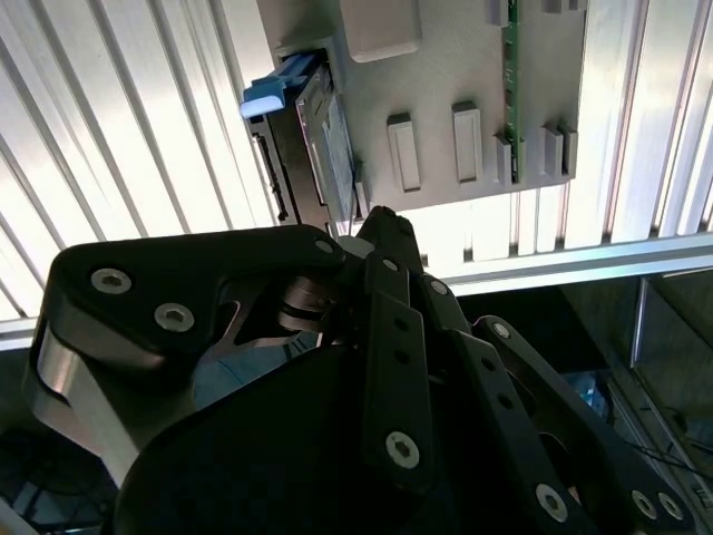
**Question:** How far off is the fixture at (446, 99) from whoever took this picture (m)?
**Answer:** 0.309 m

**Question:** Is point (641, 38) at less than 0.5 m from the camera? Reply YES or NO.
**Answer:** YES

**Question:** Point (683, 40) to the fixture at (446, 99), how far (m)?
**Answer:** 0.161 m

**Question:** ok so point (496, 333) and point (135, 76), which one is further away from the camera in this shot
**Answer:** point (135, 76)

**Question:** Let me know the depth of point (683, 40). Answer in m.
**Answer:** 0.293 m

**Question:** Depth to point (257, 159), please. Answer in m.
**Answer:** 0.348 m

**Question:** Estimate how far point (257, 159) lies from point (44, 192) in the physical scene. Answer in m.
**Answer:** 0.185 m

